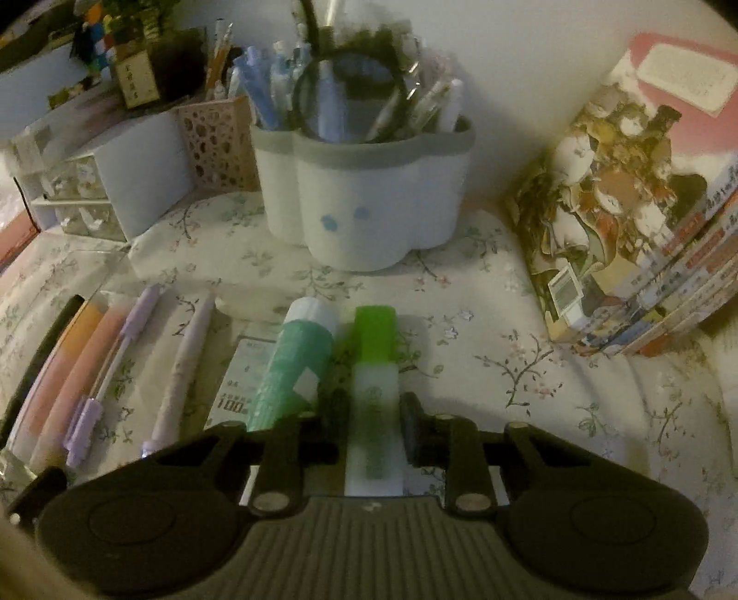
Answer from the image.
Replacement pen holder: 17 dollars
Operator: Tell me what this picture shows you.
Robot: It shows a black gripper over a floral-covered desk with pens, tubes, a full white pen holder and some colorful illustrated books.
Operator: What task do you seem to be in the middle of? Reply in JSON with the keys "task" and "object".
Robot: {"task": "picking up or positioning an item of stationery on a desk", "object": "green-capped tube with a pale body"}
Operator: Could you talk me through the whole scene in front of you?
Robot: A desk covered with a floral cloth holds a row of pens and tubes, with my black gripper jaws on either side of a green-capped tube. Behind them are a white pen holder filled with pens, a small white organizer with drawers on the left, and a stack of illustrated books on the right. A plain pale wall is in the background.
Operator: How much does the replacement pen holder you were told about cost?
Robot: It costs 17 dollars.
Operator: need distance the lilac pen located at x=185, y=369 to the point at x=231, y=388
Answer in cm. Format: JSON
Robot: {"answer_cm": 3.0}
